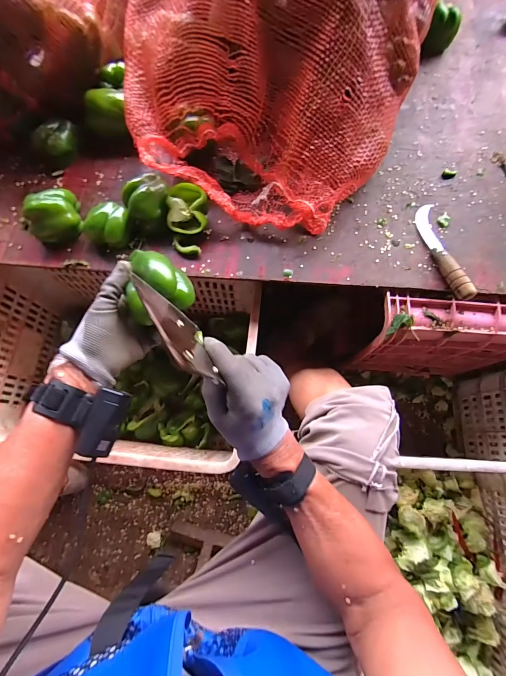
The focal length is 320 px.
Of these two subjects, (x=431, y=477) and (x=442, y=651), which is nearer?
(x=442, y=651)

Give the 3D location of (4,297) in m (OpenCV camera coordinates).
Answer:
(-0.496, -0.081, 0.640)

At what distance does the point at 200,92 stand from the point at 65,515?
89.5cm

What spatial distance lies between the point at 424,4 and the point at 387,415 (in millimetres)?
712

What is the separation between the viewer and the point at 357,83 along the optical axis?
464 millimetres

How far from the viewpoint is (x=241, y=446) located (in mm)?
335

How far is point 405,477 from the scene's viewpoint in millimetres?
659

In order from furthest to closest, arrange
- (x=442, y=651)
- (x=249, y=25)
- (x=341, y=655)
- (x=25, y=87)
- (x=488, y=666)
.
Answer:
(x=488, y=666), (x=25, y=87), (x=249, y=25), (x=341, y=655), (x=442, y=651)

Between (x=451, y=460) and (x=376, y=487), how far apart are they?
8.49 inches

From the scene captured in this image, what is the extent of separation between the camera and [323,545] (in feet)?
1.103

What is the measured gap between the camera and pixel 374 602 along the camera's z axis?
0.314 m

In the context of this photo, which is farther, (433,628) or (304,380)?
(304,380)

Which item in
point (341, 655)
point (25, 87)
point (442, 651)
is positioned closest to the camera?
point (442, 651)

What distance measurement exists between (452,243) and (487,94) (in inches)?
14.32

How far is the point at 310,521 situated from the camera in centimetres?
34.1

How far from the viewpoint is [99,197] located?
586 mm

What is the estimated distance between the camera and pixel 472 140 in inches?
23.88

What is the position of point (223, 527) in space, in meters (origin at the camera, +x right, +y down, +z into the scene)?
(-0.069, 0.435, 0.739)

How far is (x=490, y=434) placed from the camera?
0.684 meters

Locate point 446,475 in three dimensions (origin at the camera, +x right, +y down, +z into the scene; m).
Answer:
(0.409, 0.290, 0.679)

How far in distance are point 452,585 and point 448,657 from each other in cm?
36.9

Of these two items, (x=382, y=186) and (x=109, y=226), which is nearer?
(x=109, y=226)

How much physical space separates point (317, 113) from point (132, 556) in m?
0.933
